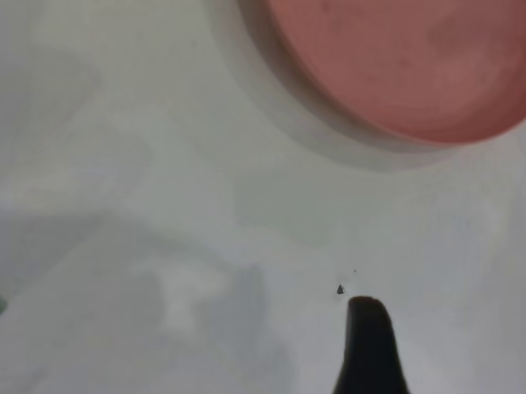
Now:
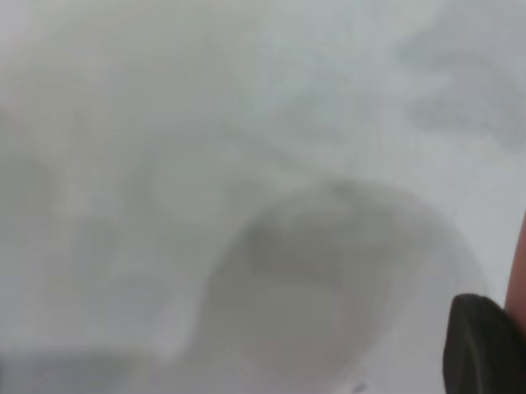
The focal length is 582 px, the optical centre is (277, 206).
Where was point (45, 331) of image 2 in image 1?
[16, 182]
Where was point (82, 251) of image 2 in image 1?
[65, 99]
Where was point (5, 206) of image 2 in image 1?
out of view
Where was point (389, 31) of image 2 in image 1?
out of view
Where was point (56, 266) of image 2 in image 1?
[34, 111]
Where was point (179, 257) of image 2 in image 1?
[175, 123]
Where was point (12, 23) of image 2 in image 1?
out of view
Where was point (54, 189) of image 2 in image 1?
[38, 22]
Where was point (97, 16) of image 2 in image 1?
out of view
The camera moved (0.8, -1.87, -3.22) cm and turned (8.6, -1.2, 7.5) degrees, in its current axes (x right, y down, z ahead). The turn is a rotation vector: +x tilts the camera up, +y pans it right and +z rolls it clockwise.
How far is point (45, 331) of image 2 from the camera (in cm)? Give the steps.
Same point in image 1: (16, 182)
Lens distortion: small
Corrected for the turn = (16, 182) rotated by (-8.6, 1.2, -7.5) degrees = (33, 303)
Parallax in y = 303 − 331 = -28 px
Pixels from centre = 303 − 206 = 97 px
Depth = (focal length × move down − pixels from centre × move ahead) / parallax = (582 × (-1.87) − 97 × (-3.22)) / (-28) = (-1088.34 − (-312.34)) / (-28) = -776 / (-28) = 27.7 cm
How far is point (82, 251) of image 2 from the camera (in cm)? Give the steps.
Same point in image 1: (65, 99)
Lens distortion: small
Corrected for the turn = (65, 99) rotated by (-8.6, 1.2, -7.5) degrees = (75, 215)
Parallax in y = 215 − 251 = -36 px
Pixels from centre = 215 − 206 = 9 px
Depth = (focal length × move down − pixels from centre × move ahead) / parallax = (582 × (-1.87) − 9 × (-3.22)) / (-36) = (-1088.34 − (-28.98)) / (-36) = -1059.36 / (-36) = 29.4 cm
